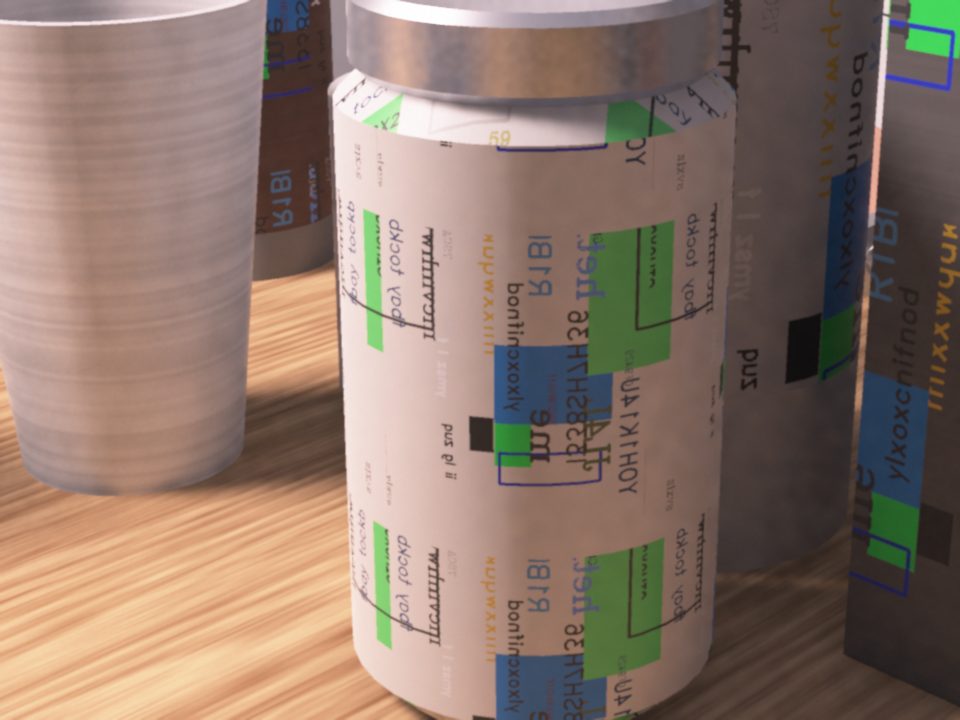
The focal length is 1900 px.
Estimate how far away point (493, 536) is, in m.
0.324
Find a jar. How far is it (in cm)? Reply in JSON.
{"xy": [534, 348], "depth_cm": 31.0}
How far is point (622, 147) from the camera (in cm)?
30.0
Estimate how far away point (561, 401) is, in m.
0.314
